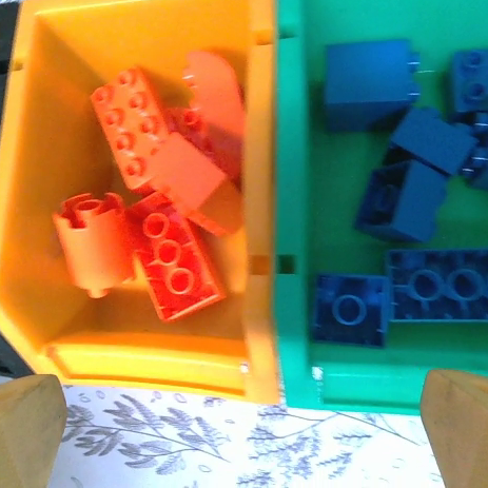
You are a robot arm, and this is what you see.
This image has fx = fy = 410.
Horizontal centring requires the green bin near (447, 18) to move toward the left.
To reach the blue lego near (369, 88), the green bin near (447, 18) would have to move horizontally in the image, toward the left.
